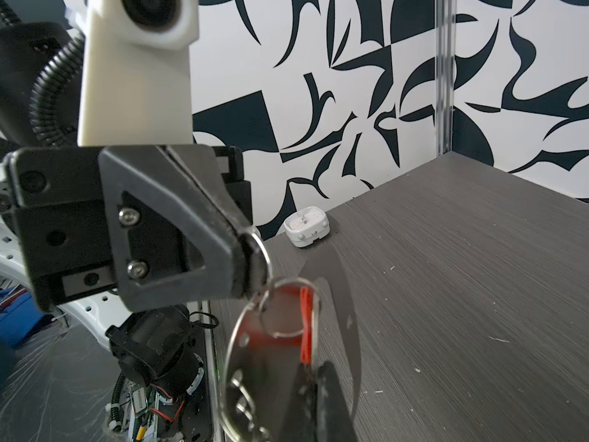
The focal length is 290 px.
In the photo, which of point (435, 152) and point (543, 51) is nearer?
point (543, 51)

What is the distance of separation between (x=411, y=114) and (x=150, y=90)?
762 mm

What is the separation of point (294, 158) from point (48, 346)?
24.30 inches

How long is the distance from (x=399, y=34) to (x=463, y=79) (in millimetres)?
199

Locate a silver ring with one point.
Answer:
(261,254)

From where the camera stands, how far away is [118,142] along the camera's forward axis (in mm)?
139

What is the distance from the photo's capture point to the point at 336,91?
0.67 meters

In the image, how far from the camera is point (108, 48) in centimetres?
11.8

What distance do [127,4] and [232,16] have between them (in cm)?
51.8

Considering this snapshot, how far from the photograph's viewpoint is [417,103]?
2.456 feet

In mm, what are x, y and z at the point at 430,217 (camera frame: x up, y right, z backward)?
(8, 288, -592)

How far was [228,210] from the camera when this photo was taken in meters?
0.10

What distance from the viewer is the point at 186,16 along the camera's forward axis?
12.0 centimetres

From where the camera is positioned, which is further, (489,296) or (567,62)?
(567,62)

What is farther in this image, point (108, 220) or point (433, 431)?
point (433, 431)

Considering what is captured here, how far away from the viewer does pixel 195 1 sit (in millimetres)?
120

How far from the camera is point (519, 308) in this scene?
39.3 centimetres

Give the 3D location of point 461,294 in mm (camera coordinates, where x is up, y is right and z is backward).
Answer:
(-107, 262, -435)
